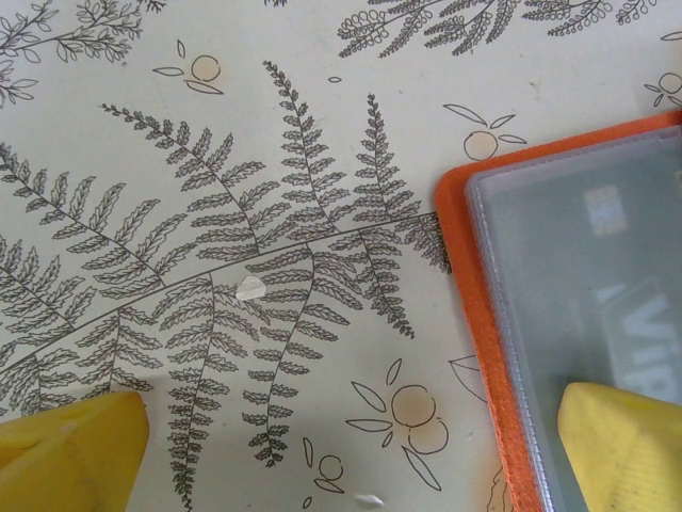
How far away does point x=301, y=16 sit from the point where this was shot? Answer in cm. Approx. 10.8 cm.
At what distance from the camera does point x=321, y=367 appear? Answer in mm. Approx. 101 mm.
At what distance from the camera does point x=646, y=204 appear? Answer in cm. Approx. 10.3 cm.
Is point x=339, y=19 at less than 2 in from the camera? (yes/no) No.
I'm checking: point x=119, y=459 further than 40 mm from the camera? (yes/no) Yes.
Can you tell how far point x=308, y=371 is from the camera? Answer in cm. Approx. 10.1 cm.
